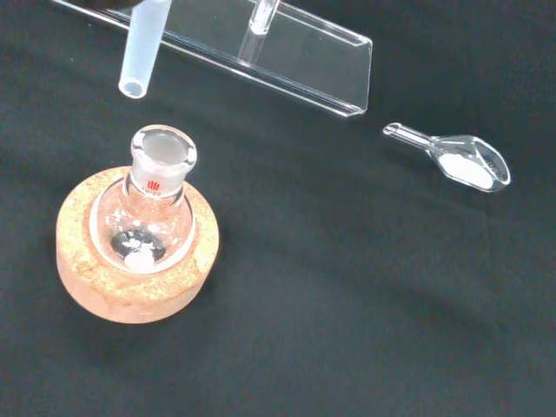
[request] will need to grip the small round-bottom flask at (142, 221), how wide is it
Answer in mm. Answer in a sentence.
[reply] The small round-bottom flask at (142, 221) is approximately 43 millimetres in width.
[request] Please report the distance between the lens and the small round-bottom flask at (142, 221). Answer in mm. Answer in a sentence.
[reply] From where the picture was taken, the small round-bottom flask at (142, 221) is about 245 millimetres away.
